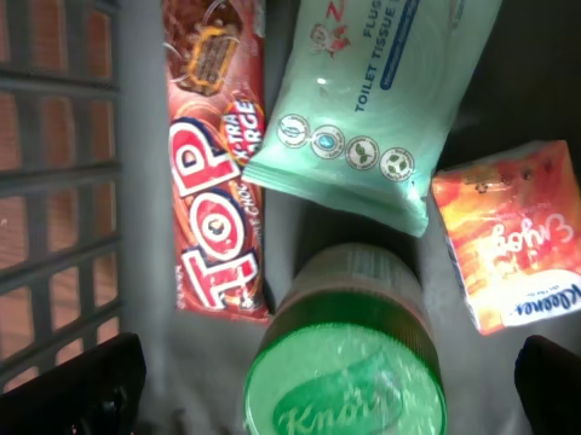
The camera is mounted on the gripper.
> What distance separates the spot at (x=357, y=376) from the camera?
11.8 centimetres
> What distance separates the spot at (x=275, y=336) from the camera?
12.5 centimetres
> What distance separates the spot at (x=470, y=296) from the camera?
16.2 centimetres
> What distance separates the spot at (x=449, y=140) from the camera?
17.0 centimetres
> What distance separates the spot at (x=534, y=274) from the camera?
15.0 centimetres
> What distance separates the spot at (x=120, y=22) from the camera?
17.9 centimetres
